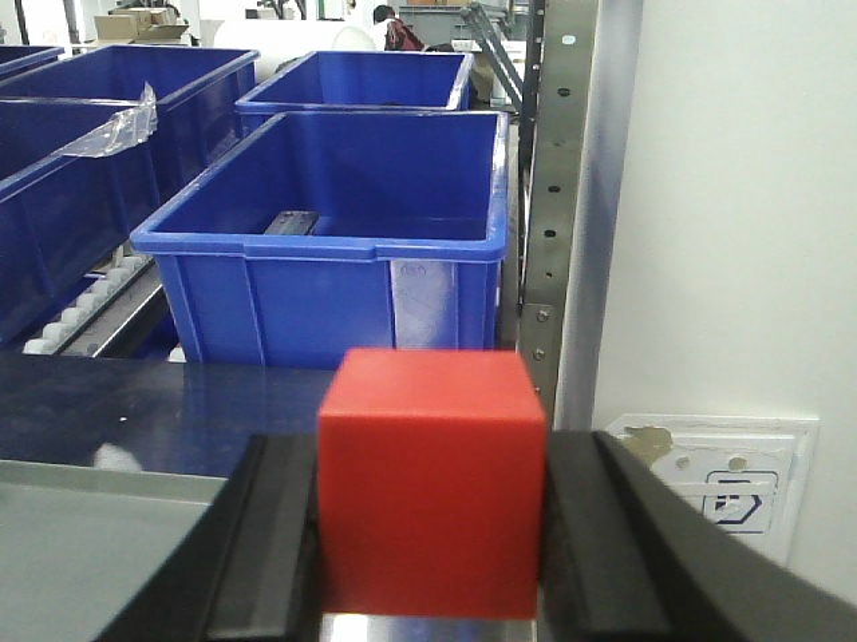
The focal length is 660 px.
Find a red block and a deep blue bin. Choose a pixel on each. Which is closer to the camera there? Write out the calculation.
Red block: pixel (433, 434), depth ≈ 9.0 cm
Deep blue bin: pixel (338, 80), depth ≈ 141.4 cm
Depths: 9.0 < 141.4
Answer: red block
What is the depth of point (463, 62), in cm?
130.5
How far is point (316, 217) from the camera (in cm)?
96.9
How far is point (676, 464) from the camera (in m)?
0.855
